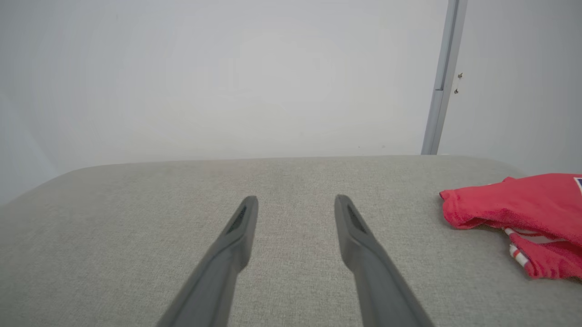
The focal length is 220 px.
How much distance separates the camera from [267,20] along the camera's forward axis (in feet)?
1.699

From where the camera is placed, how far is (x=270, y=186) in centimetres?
37.4

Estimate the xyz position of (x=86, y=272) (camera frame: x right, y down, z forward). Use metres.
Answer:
(-0.242, 0.130, 0.259)

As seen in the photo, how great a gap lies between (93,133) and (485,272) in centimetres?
97.4

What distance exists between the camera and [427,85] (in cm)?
55.9

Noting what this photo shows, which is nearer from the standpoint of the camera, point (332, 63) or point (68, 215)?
point (68, 215)

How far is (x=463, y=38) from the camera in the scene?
509 mm

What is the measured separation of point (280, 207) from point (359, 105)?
0.399m

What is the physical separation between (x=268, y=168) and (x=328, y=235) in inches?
8.08

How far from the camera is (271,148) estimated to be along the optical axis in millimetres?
675

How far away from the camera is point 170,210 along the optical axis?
343 millimetres

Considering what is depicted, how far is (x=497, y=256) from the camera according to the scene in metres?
0.223

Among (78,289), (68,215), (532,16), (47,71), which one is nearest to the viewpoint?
(78,289)

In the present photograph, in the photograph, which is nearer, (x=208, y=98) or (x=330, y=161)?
(x=330, y=161)

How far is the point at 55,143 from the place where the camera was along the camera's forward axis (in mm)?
738

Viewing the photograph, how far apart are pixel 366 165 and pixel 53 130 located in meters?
0.969

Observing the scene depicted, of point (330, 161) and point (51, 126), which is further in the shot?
point (51, 126)

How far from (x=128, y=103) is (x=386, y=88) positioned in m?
0.716

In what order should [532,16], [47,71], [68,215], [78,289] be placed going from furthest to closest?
[47,71] > [532,16] > [68,215] > [78,289]

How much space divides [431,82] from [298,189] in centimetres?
45.8

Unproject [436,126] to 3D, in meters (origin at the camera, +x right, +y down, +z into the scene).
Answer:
(0.397, -0.097, 0.609)

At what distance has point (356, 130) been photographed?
0.627 metres

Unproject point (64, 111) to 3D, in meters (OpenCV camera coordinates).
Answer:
(-0.699, -0.160, 0.677)
